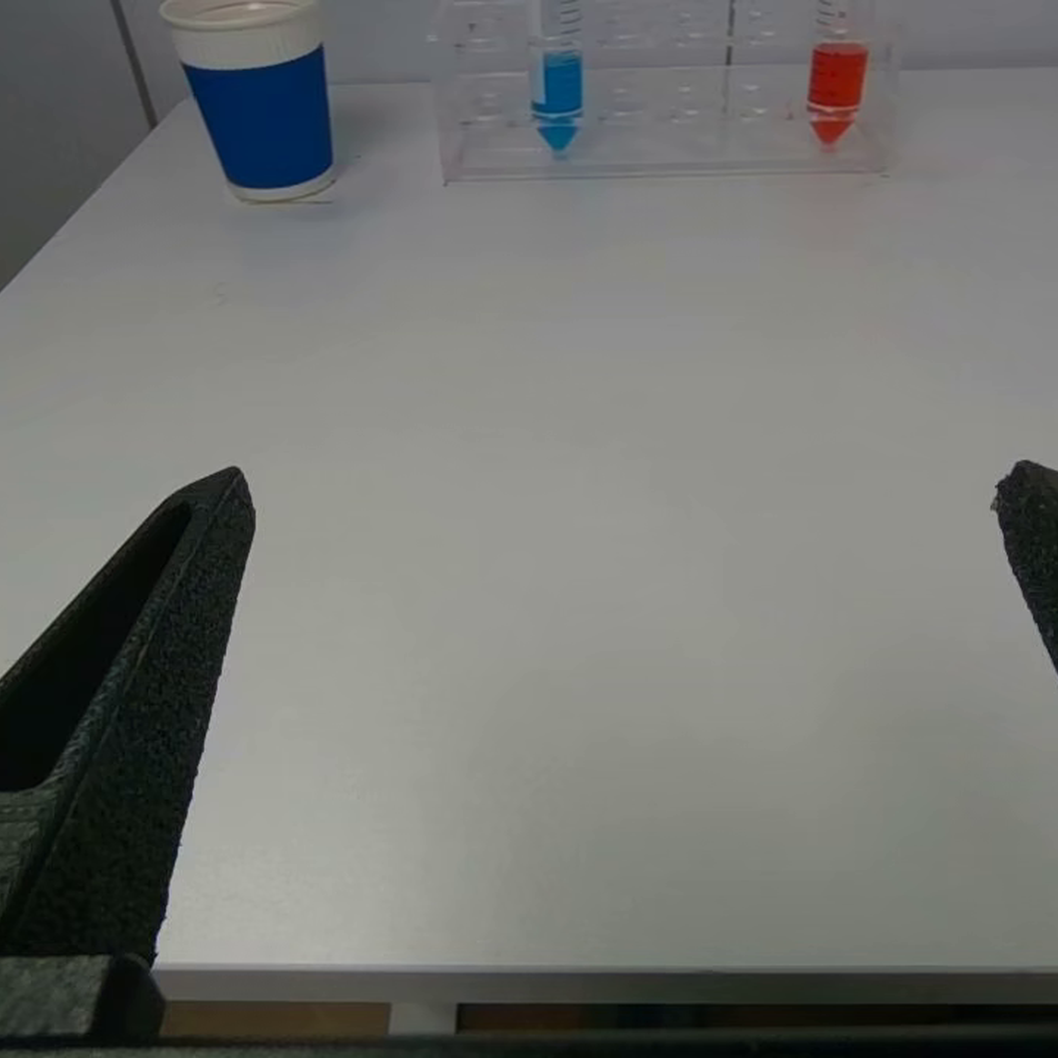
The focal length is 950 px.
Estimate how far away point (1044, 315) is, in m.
0.39
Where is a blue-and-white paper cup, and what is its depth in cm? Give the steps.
Location: (268, 122)
Endpoints: (198, 103), (326, 89)
Apparent size = √((326 - 198)² + (103 - 89)²) = 129 px
True size ≈ 6.4 cm
Depth = focal length × true size / apparent size = 950 × 6.4 / 129 = 47.1 cm
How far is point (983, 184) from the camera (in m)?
0.49
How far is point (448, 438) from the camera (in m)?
0.34
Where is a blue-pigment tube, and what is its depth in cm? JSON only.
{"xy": [548, 90], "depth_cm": 48.6}
